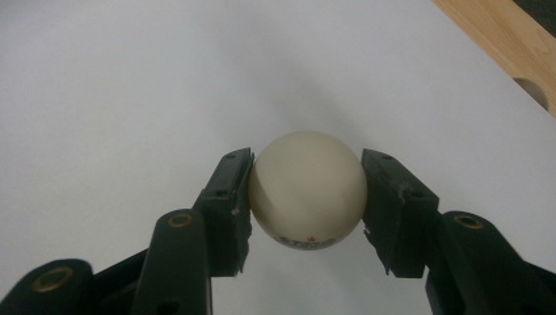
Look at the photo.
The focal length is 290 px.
Prompt: From where this photo was taken, how far away is the surface at (75, 227) (cm)?
Response: 20.3 centimeters

Prompt: Find the depth of the surface at (328, 269). (Unit: cm)
Response: 21.1 centimeters

Prompt: Check whether the distance from the camera to the surface at (314, 19) exceeds 20 centimeters. True or false?
Response: true

